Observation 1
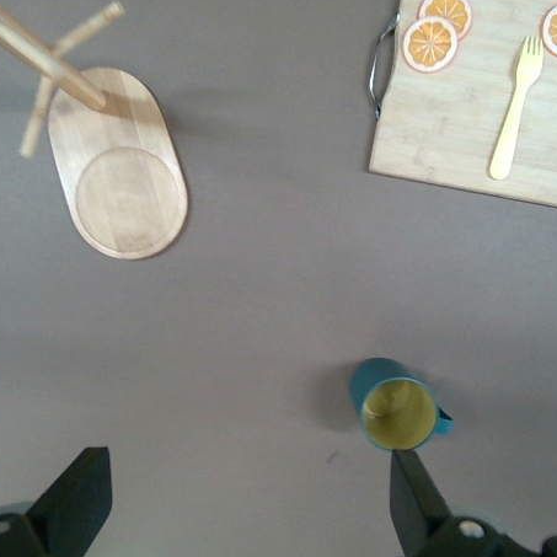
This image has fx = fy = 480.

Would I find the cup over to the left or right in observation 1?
right
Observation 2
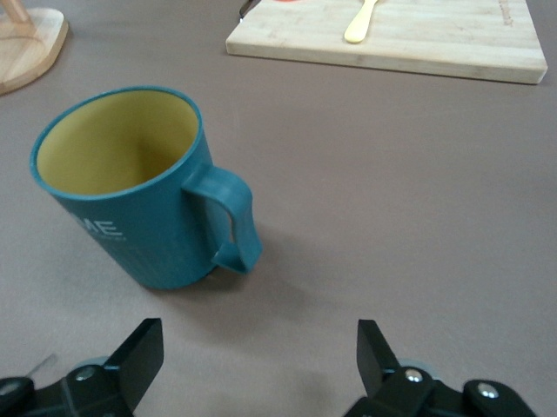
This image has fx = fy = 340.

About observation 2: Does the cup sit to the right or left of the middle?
left
